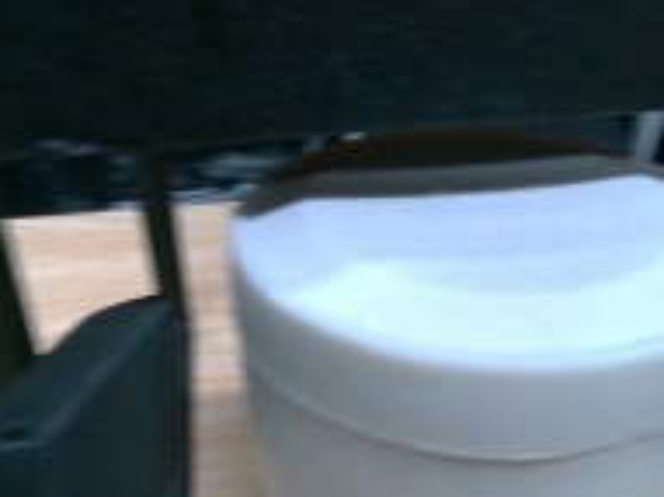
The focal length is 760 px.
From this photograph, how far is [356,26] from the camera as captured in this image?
9.1 centimetres

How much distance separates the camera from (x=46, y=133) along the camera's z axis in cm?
9.7

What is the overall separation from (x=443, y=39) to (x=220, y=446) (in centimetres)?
20.0

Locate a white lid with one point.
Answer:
(488, 352)

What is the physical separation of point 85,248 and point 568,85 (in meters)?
0.344

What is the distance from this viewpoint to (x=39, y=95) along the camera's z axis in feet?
0.311

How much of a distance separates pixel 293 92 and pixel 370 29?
1.3 centimetres

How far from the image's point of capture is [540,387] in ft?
0.223

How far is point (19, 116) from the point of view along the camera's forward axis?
0.096 m

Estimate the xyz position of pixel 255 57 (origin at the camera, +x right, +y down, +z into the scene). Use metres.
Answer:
(-0.009, -0.023, 0.095)

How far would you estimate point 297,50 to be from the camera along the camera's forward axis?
0.309ft

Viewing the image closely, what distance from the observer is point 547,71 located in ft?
0.311

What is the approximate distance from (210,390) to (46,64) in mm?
211

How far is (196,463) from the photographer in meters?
0.255

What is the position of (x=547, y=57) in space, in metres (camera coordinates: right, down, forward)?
(0.028, -0.024, 0.097)
